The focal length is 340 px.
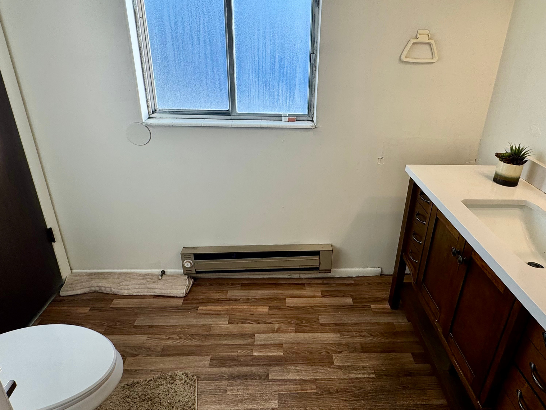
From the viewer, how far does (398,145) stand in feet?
6.54

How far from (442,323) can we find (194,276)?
5.14ft

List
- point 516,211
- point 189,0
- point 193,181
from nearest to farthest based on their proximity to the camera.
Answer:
point 516,211 < point 189,0 < point 193,181

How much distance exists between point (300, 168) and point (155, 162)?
86 centimetres

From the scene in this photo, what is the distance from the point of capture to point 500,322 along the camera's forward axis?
1.04 meters

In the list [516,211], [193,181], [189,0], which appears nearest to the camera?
[516,211]

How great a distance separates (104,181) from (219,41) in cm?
107

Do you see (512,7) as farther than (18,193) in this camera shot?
No

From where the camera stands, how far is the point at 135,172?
2117 mm

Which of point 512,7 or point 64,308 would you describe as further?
point 64,308

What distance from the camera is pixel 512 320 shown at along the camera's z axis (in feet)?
3.24

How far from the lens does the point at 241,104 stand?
204cm

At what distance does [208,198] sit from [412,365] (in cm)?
147

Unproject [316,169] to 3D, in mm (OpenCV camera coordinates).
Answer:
(272, -223, 2077)

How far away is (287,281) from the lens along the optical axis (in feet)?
7.81

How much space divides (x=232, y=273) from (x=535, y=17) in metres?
2.23

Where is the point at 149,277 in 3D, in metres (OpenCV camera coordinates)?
(-0.80, 0.47, 2.39)

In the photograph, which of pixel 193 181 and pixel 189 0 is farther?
pixel 193 181

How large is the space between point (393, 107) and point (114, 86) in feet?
5.07

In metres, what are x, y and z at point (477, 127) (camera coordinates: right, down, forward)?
(1.23, -0.47, 1.94)

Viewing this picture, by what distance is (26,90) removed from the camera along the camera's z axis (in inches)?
75.3

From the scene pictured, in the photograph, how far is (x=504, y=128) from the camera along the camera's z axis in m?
1.77

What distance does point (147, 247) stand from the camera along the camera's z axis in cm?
237
